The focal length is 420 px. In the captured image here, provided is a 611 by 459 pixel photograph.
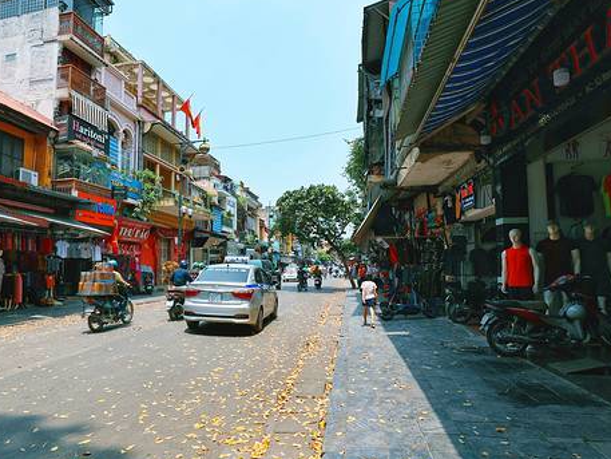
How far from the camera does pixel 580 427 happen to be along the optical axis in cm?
401

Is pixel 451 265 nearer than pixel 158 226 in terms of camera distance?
Yes

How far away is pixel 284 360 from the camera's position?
24.2 feet

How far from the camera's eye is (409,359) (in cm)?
698

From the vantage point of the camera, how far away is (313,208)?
3716 centimetres

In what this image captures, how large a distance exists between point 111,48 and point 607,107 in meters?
26.8

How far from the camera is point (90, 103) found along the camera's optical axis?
21326 mm

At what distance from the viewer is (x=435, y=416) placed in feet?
14.1

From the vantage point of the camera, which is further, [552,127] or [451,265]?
[451,265]

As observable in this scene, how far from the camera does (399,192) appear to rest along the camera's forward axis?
15.7 metres

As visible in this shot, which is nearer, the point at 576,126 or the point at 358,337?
the point at 576,126

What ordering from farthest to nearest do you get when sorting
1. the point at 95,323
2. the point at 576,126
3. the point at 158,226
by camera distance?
the point at 158,226, the point at 95,323, the point at 576,126

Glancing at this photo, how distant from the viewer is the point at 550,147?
779 cm

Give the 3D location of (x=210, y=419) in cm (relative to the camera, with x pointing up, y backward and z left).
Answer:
(-202, -435, 102)

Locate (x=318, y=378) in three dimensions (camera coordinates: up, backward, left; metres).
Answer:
(-2.23, -6.31, -0.18)

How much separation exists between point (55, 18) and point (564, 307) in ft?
78.9

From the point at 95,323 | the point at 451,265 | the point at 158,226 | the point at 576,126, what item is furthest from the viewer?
the point at 158,226

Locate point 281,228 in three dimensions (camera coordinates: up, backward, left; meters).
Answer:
(0.08, -38.29, 2.30)

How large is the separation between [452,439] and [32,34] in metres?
25.2

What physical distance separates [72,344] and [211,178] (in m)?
38.7

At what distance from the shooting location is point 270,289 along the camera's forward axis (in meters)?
12.2

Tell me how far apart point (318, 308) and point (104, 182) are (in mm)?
13149

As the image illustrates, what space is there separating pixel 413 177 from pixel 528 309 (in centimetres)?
639
